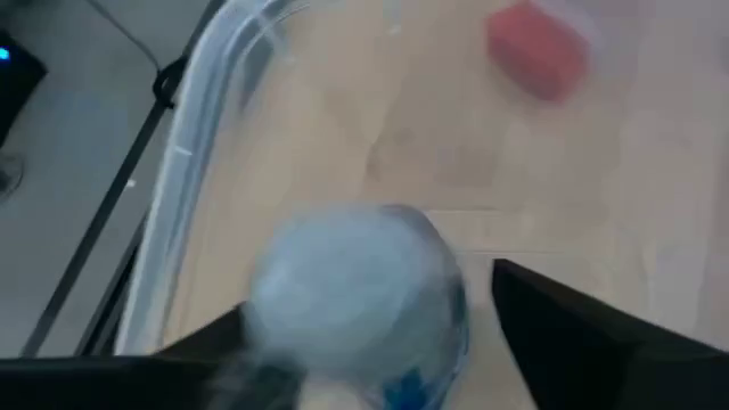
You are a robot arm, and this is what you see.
Depth-wise, pixel [156, 153] or pixel [238, 26]: which comes first? Answer: pixel [238, 26]
From where the camera stands, is pixel [63, 178] or pixel [324, 132] closer? Answer: pixel [324, 132]
How far off is pixel [63, 178] from pixel [308, 96]? Answer in inches. Answer: 69.5
What distance is pixel [386, 150] from the camera at? Answer in inches. Answer: 9.5
Say the depth of pixel [308, 96]. Answer in inches. Answer: 10.6
From this vantage point, how far off is pixel [325, 98]? Answer in inches. Answer: 10.4
How far apart, point to point, are pixel [324, 132] and pixel [386, 150]? Answer in inches. Answer: 1.9
